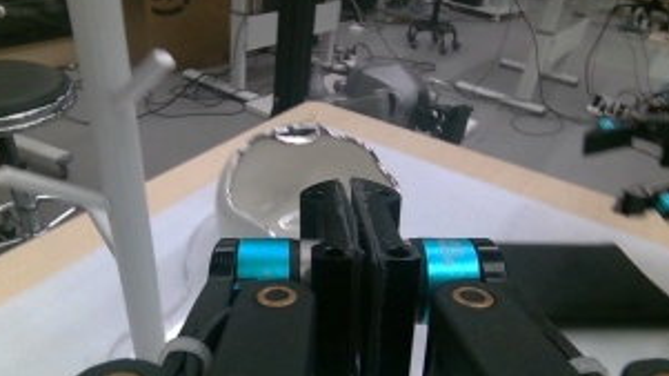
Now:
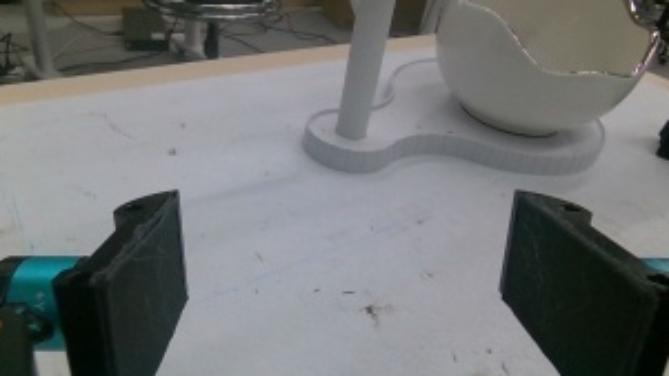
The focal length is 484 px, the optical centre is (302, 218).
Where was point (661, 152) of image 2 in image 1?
hidden
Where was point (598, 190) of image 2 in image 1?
hidden
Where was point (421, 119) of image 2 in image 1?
hidden
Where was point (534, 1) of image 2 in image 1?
[296, 166]
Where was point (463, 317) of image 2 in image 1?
out of view
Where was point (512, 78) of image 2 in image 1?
hidden
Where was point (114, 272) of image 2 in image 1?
on the gripper
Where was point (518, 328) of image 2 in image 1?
out of view
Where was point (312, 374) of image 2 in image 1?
out of view
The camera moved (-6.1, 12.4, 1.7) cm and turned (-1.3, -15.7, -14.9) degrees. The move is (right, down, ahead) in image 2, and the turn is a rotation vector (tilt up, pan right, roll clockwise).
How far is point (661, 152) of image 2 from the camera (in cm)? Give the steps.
Same point in image 1: hidden, so can't triangulate
Depth ≈ 37.4 cm
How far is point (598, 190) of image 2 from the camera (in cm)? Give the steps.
Same point in image 1: hidden, so can't triangulate
Depth ≈ 32.2 cm
